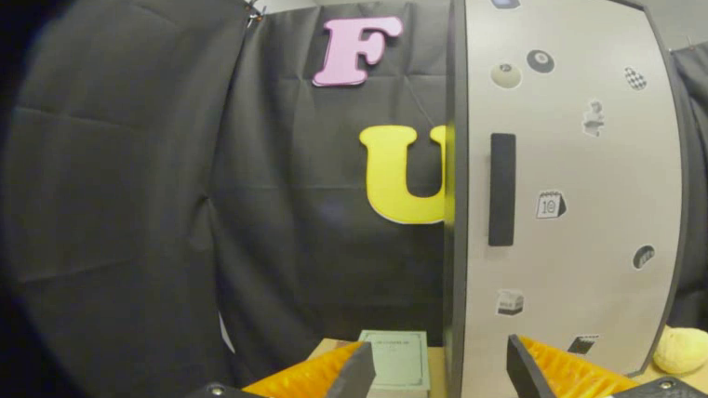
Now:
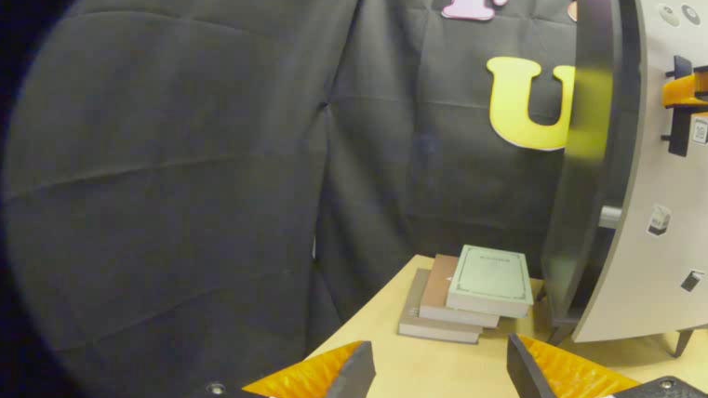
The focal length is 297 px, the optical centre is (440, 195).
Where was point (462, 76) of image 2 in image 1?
[336, 153]
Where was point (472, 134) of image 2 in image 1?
[351, 217]
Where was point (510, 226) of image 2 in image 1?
[410, 302]
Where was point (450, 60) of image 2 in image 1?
[323, 136]
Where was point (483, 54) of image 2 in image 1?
[356, 124]
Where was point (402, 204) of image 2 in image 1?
[297, 294]
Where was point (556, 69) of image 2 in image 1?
[433, 131]
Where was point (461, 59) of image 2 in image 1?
[334, 134]
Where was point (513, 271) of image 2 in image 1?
[411, 354]
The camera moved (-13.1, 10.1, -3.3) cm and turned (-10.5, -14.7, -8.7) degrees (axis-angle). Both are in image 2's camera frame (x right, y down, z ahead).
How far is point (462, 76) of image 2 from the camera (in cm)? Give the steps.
Match in image 1: (336, 153)
Lens distortion: too large to triangulate
Depth by eye ≈ 87.3 cm
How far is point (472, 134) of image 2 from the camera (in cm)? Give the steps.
Match in image 1: (351, 217)
Lens distortion: too large to triangulate
Depth by eye ≈ 88.4 cm
